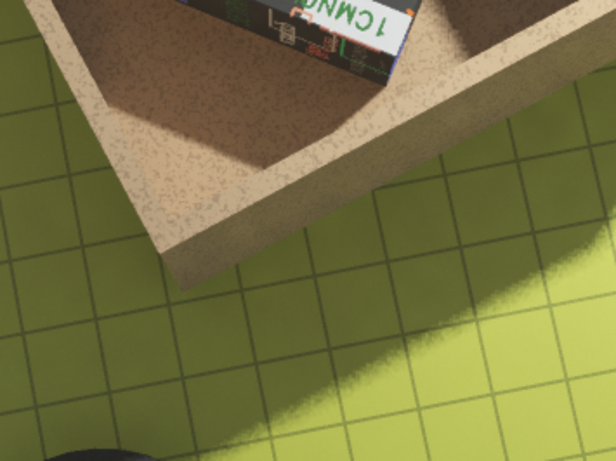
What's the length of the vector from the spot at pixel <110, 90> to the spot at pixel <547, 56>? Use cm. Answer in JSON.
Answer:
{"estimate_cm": 22.6}
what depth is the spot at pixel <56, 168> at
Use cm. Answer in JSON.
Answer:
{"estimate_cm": 87.1}
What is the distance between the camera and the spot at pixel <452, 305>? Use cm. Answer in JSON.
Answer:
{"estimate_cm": 86.6}
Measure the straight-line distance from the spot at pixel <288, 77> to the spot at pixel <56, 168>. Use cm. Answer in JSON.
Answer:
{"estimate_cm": 11.5}
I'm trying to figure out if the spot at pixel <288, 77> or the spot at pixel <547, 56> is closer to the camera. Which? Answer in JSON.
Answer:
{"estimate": "spot at pixel <547, 56>"}
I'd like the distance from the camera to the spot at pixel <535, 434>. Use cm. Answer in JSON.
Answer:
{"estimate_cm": 86.0}
